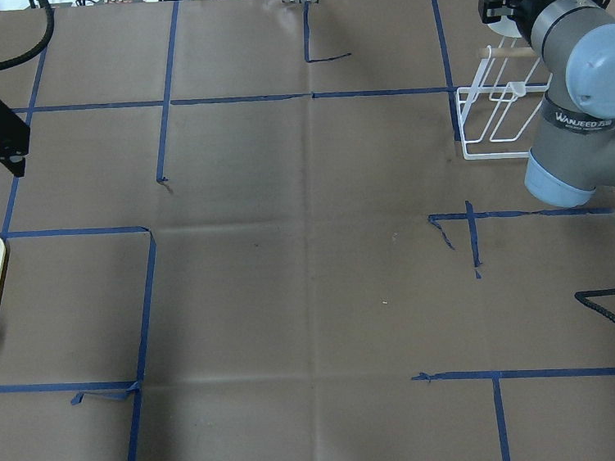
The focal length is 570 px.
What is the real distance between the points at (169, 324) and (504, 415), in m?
0.477
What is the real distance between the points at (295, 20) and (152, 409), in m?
0.712
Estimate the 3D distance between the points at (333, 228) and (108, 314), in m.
0.359
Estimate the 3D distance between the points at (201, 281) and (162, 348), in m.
0.112
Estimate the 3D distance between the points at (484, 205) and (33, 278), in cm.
69.8
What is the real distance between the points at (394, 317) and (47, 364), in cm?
49.7
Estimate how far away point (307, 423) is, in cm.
76.4
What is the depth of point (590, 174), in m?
0.602
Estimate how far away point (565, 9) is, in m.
0.589
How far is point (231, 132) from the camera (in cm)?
95.9
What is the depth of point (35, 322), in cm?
83.9
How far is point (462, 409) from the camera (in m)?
0.763
